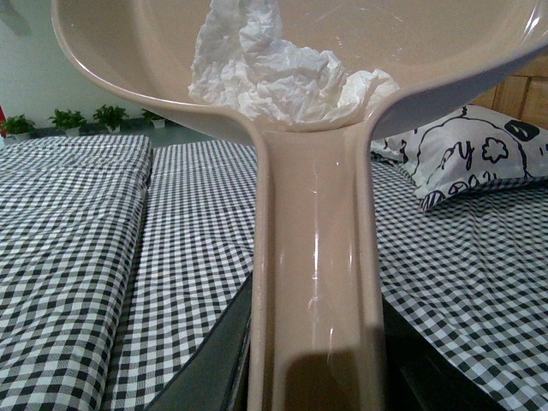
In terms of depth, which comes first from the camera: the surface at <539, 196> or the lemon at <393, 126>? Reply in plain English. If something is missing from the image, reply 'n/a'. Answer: n/a
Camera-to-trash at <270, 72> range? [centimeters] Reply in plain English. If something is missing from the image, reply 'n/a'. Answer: 13.6 centimeters or so.
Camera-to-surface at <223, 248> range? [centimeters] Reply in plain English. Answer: 70.4 centimeters.
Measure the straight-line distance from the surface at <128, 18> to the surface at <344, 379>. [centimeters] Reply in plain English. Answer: About 19.3 centimeters apart.
